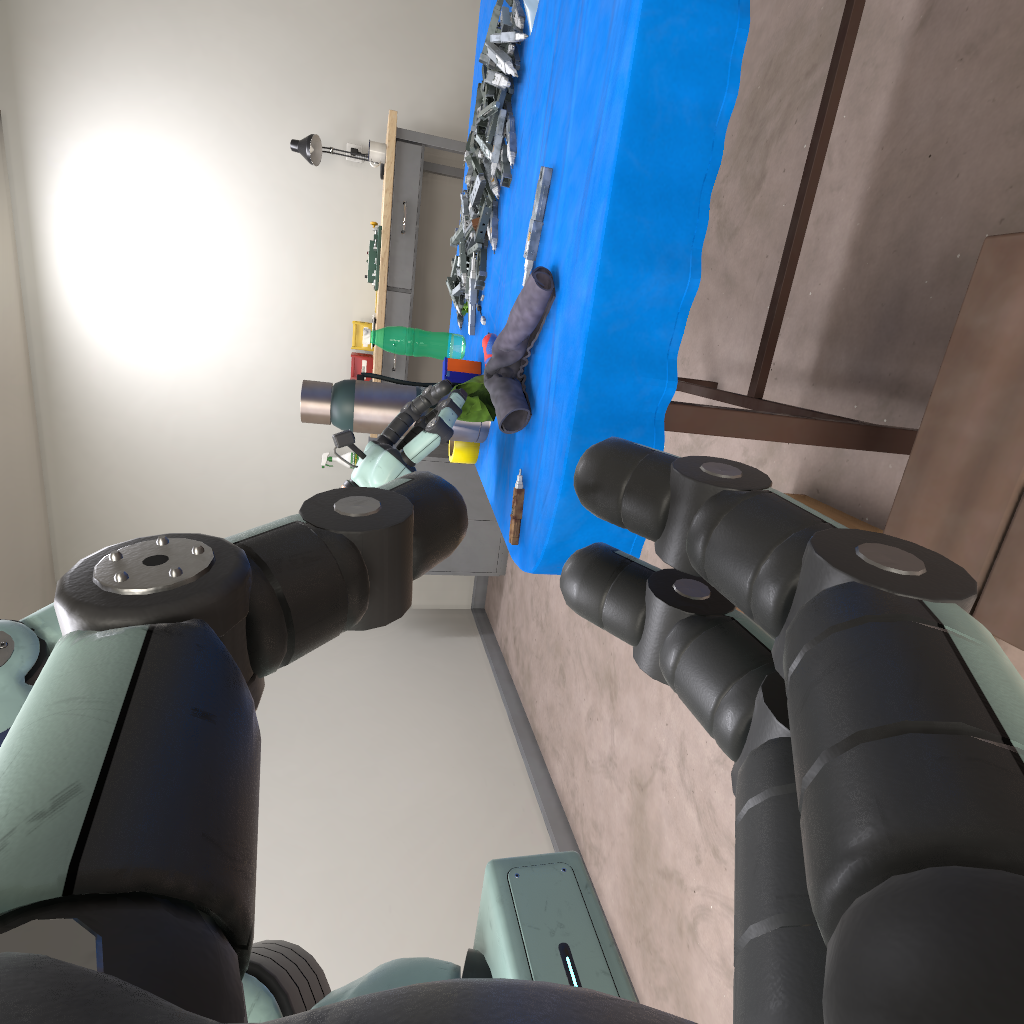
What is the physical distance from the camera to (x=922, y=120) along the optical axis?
103.4 cm

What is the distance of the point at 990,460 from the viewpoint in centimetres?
47.8

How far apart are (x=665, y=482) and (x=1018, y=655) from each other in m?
1.030

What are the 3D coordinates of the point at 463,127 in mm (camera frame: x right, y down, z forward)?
(-273, -2167, 3232)

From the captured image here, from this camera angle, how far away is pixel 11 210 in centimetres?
288.7

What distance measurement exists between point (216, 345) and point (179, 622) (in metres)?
3.740

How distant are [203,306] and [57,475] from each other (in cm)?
130.7

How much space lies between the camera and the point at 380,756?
270.5 centimetres

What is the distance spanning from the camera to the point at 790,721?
76 millimetres

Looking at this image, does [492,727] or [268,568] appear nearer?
[268,568]

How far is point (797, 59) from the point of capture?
1.352 meters

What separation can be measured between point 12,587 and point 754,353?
3746 mm

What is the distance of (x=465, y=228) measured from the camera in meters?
1.151

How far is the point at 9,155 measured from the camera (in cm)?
282.3

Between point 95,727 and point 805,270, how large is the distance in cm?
152.8

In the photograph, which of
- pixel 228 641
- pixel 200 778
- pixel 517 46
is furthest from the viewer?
pixel 517 46

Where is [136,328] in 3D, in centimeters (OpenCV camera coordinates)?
(-208.1, -101.7, 317.9)

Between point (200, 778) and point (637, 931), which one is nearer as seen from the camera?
point (200, 778)

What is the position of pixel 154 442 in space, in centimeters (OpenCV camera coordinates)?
(-210.9, -41.0, 338.4)

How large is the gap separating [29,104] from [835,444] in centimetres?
390.3

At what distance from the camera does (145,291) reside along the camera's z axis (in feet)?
10.280

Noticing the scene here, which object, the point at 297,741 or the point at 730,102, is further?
the point at 297,741

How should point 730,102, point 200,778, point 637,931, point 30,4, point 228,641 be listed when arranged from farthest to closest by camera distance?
point 30,4
point 637,931
point 730,102
point 228,641
point 200,778
